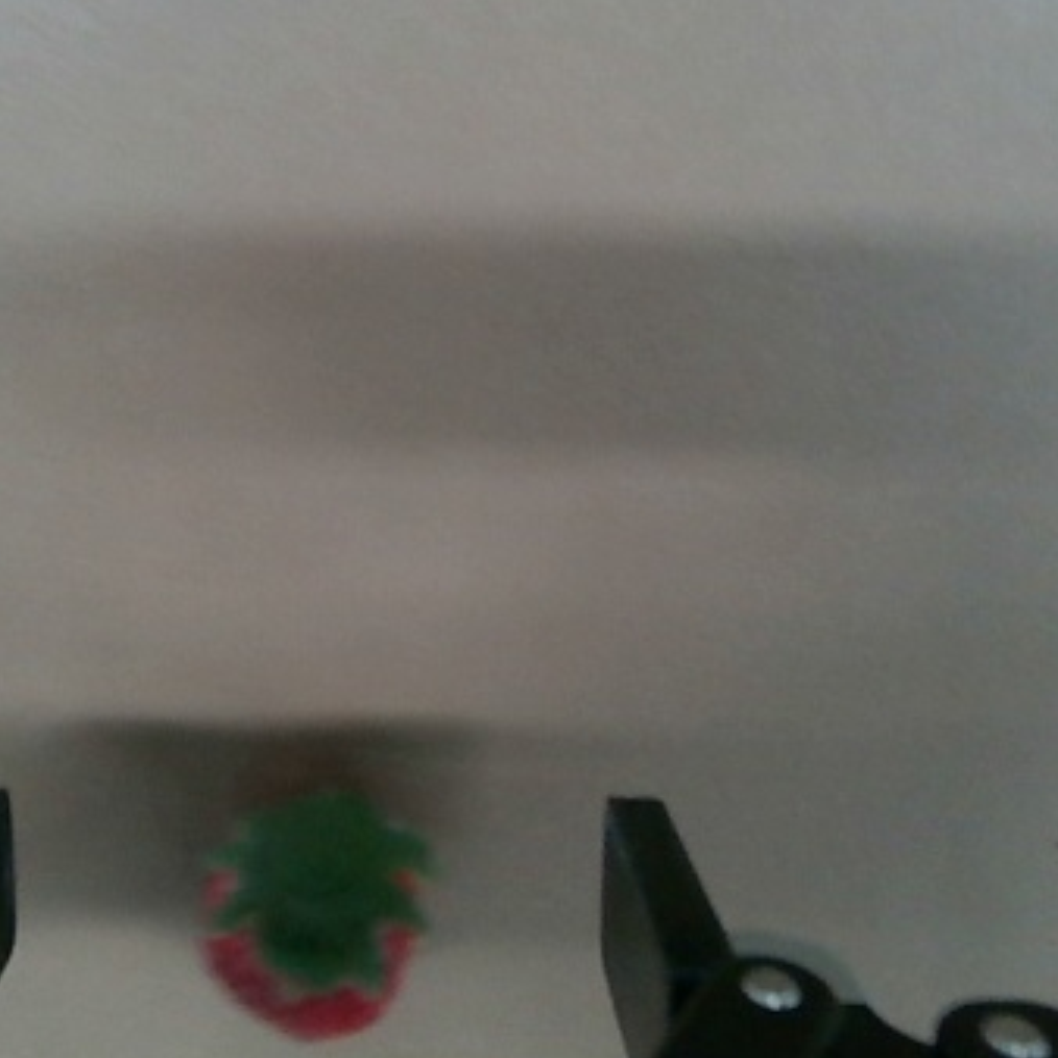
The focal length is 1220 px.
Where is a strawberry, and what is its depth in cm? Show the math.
Location: (308, 899)
Endpoints: (247, 1009), (380, 820)
Size in pixels = √((380 − 247)² + (1009 − 820)²) = 231 px
Actual size ≈ 3.1 cm
Depth = focal length × actual size / size in pixels = 1220 × 3.1 / 231 = 16.4 cm
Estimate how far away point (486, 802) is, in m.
0.18
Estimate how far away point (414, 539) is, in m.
0.17
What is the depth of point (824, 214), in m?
0.16
